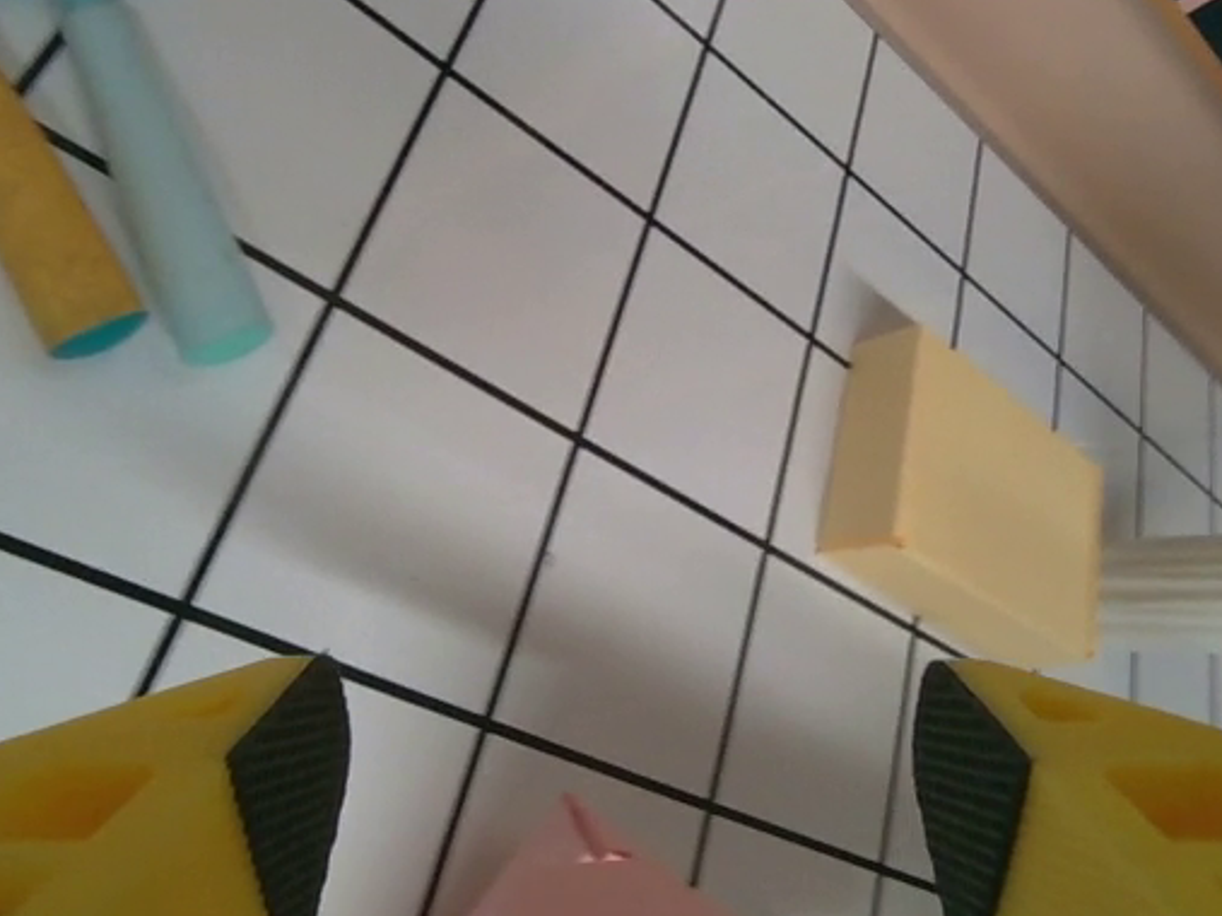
[request] Which direction, right or left, would a robot push the pink paper box at <570, 878> to get it to the pale blue handle at <206, 300>?
[reply] left
[request] Which way in the image, up or down, should the robot move the pink paper box at <570, 878> to put it at the pale blue handle at <206, 300>?
[reply] up
[request] Is the pale blue handle at <206, 300> under 2 in wide? Yes or no?
[reply] yes
